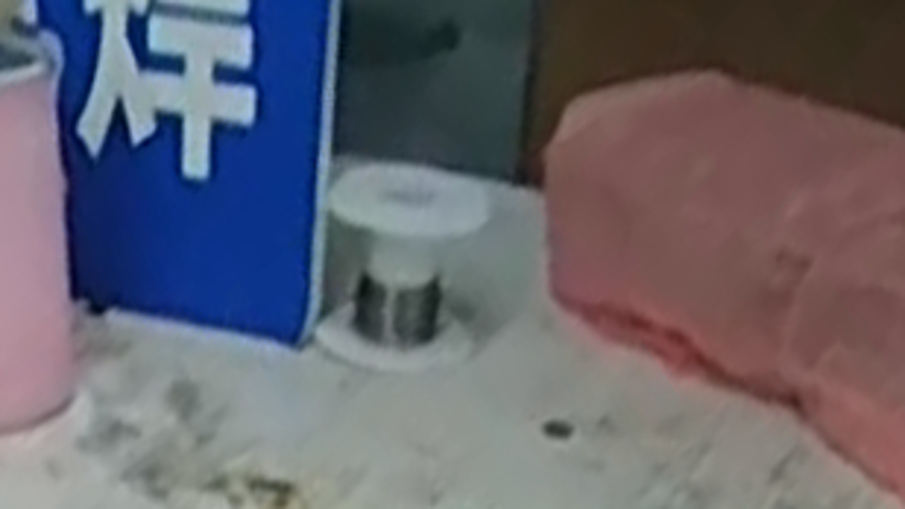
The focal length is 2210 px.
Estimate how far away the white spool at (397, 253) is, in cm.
87.1
